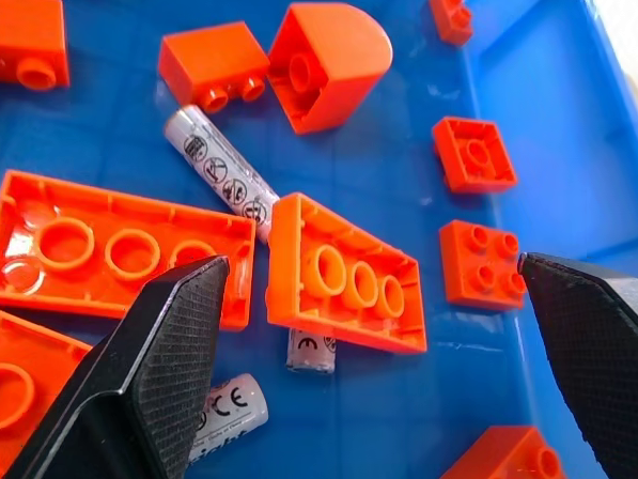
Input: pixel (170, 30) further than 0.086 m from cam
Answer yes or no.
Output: Yes.
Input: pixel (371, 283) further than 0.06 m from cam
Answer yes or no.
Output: Yes.
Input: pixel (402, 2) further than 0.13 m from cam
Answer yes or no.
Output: Yes.
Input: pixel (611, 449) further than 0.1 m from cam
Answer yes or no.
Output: No.
